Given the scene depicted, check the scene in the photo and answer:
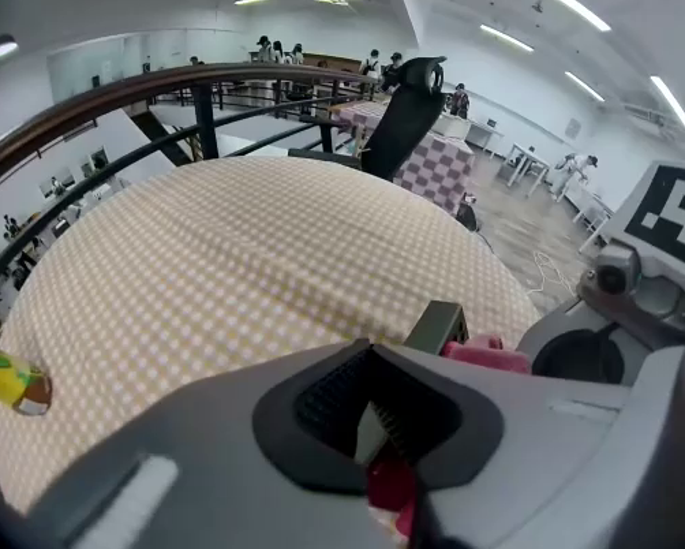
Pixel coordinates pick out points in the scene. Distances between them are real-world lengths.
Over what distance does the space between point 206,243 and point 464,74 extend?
7.096 meters

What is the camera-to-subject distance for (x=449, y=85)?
3.798m

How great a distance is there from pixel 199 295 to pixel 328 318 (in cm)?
18.2

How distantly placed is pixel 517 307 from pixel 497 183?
14.744 ft

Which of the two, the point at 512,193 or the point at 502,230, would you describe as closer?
the point at 502,230

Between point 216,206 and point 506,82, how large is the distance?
737.6cm

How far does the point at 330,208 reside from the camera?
41.5 centimetres

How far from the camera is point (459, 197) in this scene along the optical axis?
1.238 meters

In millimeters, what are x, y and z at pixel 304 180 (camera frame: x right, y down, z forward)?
(-95, -223, 464)

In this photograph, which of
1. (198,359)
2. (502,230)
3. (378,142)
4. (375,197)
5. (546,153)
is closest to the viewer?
(198,359)

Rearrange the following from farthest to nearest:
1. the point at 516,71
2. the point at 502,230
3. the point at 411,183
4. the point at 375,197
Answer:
the point at 516,71, the point at 502,230, the point at 411,183, the point at 375,197

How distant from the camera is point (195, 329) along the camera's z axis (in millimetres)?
242

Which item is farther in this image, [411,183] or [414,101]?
[411,183]

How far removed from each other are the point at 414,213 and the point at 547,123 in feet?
24.942

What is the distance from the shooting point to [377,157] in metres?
0.870

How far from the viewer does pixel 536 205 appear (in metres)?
3.018

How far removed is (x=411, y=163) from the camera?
123.1 centimetres

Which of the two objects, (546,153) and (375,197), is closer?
(375,197)

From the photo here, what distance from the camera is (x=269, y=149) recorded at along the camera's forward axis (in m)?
2.984

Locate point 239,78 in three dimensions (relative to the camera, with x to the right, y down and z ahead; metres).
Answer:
(-0.468, -0.792, 0.599)

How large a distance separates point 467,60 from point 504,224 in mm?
5208

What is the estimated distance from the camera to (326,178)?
0.487m

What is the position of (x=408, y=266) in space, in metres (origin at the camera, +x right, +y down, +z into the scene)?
(0.116, -0.012, 0.350)
